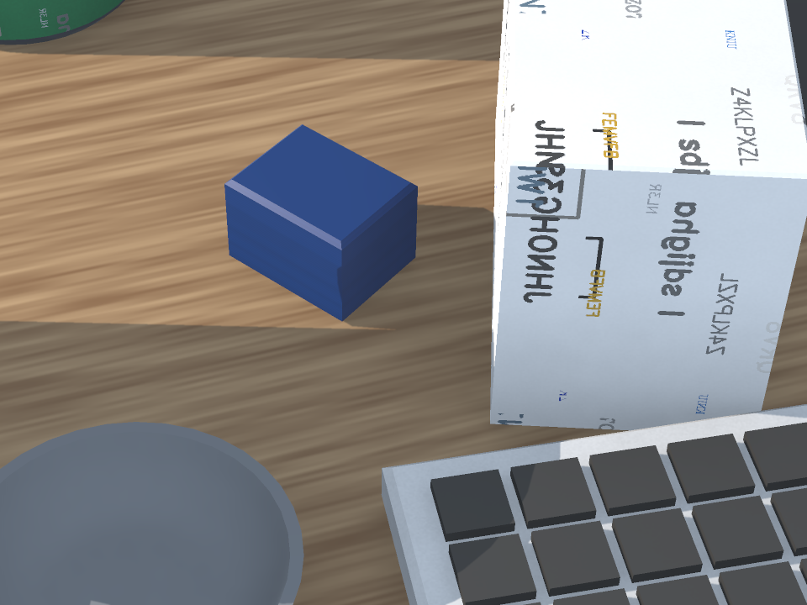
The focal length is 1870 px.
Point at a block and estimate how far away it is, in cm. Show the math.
Location: (321, 221)
Edges: (240, 171), (403, 267)
Apparent span = √((403 − 240)² + (267 − 171)²) = 189 px
Actual span ≈ 5.1 cm
Depth = focal length × actual span / apparent span = 1870 × 5.1 / 189 = 50.5 cm
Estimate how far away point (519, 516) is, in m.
0.43
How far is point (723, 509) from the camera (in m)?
0.42
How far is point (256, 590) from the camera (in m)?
0.42
